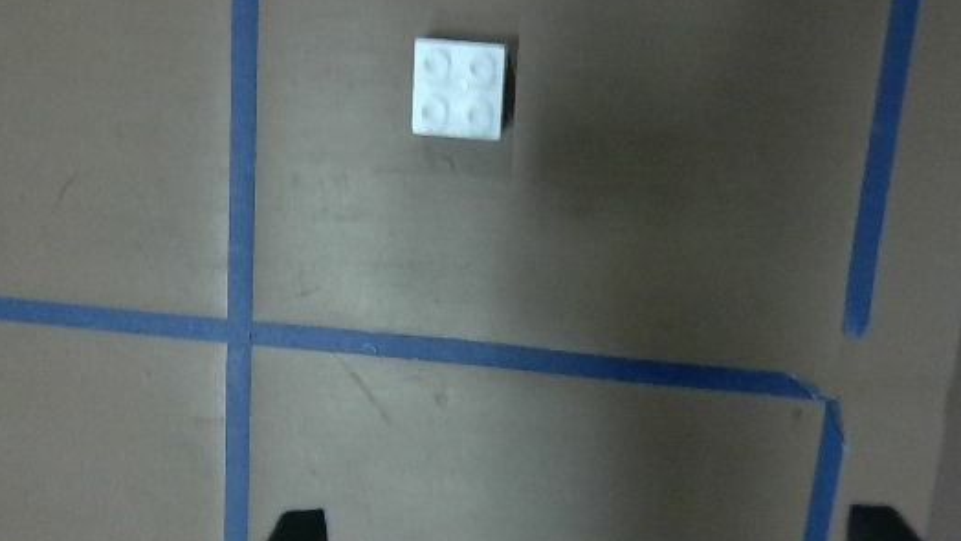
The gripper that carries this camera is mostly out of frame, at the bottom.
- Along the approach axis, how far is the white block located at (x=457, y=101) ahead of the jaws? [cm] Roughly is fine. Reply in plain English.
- Still 15 cm.
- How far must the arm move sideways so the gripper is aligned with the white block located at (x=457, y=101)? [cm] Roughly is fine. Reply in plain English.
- Looks like 4 cm left.
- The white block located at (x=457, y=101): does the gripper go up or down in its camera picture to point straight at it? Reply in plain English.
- Nudge it up.
